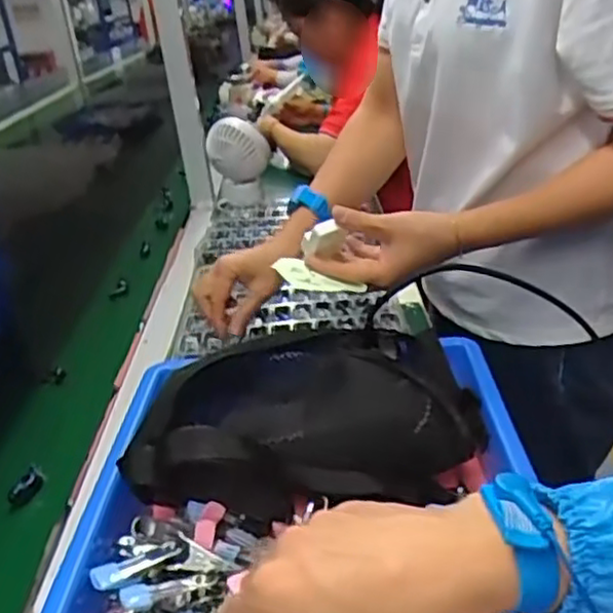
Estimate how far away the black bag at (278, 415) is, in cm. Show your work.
Edges: (118, 461), (481, 414)
True size ≈ 28.1 cm
Size in the image = √((481 - 118)² + (461 - 414)²) = 366 px
Focal length ≈ 710 px
Depth = focal length · true size / size in the image = 710 · 28.1 / 366 = 54.5 cm
